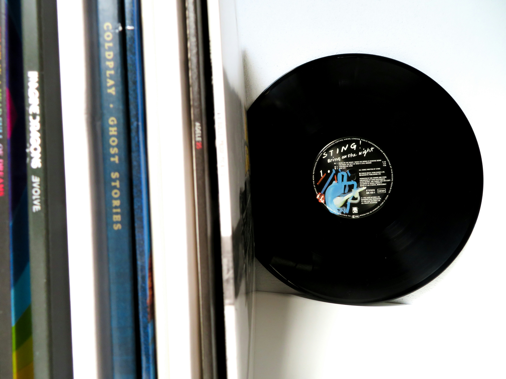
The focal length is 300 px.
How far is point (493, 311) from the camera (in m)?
0.391
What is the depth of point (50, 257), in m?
0.173
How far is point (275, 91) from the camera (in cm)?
35.1
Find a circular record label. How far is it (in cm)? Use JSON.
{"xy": [352, 177], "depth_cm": 37.7}
